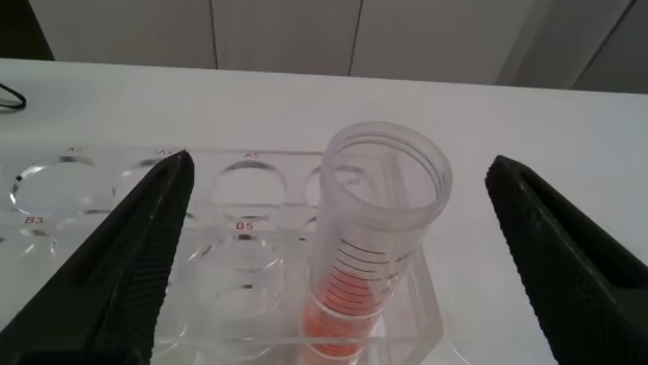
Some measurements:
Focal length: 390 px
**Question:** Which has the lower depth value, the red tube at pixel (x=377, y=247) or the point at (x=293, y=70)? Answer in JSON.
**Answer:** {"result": "red tube at pixel (x=377, y=247)"}

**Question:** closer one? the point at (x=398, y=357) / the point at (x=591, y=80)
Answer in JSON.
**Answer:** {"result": "point at (x=398, y=357)"}

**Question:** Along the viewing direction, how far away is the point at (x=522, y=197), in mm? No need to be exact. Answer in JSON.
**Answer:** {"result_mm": 103}

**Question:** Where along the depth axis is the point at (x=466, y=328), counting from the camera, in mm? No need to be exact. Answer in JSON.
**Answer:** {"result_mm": 190}

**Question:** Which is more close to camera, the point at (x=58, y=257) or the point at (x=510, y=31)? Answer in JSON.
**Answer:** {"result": "point at (x=58, y=257)"}

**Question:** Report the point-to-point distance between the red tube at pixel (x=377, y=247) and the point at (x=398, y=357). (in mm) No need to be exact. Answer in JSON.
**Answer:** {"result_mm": 100}

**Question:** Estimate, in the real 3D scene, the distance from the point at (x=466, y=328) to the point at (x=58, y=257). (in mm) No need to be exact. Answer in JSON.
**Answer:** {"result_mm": 177}

